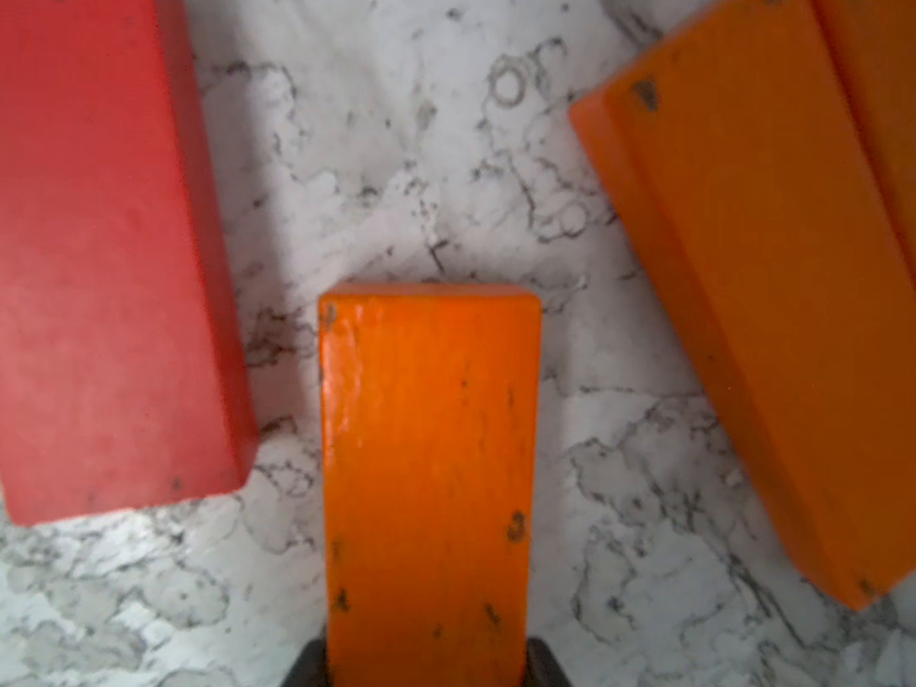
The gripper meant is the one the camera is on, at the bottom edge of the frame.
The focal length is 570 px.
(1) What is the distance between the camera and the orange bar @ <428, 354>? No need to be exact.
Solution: about 73 millimetres
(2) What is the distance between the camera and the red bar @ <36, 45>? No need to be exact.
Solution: about 62 millimetres
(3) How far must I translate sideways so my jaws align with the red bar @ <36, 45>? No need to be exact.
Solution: left: 44 millimetres
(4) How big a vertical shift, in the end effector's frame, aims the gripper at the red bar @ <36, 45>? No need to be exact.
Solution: up: 89 millimetres
